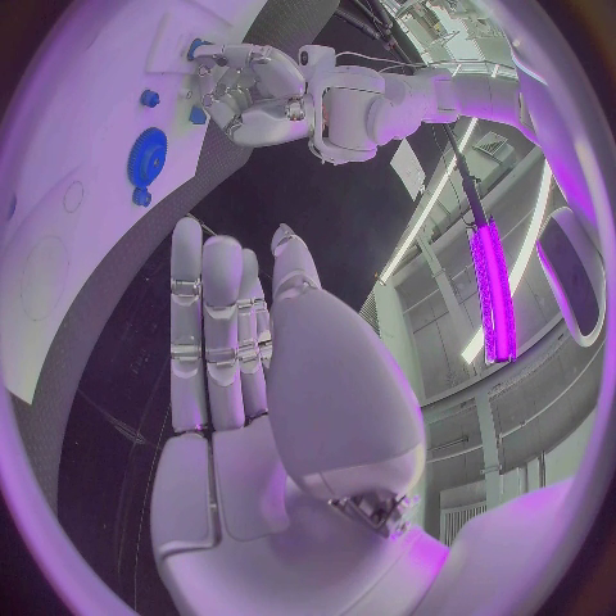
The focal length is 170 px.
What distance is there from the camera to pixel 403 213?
1.032 metres

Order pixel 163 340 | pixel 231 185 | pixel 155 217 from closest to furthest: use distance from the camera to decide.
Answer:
pixel 155 217 → pixel 163 340 → pixel 231 185

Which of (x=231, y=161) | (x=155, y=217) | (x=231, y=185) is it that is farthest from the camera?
(x=231, y=185)

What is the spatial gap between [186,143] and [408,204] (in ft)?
4.278

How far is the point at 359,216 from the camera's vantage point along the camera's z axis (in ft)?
3.332

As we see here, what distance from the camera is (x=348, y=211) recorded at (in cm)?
99.7

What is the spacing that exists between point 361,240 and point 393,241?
26.1 cm

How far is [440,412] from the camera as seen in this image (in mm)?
1367

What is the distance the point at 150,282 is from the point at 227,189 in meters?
0.579

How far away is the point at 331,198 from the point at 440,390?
2.662 meters

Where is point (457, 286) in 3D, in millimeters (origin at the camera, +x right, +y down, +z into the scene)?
(2400, -261, 2026)

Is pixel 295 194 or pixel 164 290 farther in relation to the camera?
pixel 295 194

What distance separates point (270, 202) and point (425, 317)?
2815 mm

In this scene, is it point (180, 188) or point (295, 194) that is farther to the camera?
point (295, 194)

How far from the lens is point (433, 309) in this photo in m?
2.392

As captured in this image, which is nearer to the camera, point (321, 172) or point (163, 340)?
point (163, 340)

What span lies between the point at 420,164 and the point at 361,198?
1.808ft

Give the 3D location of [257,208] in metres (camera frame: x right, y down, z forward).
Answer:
(-0.260, -0.464, 0.926)

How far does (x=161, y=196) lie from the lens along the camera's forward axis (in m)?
0.201

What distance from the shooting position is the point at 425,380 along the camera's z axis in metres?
2.274

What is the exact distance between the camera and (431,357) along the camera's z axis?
7.474 feet

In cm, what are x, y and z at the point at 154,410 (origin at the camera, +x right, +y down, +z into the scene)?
(-59.0, 32.8, 49.5)

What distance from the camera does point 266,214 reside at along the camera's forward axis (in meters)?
0.950
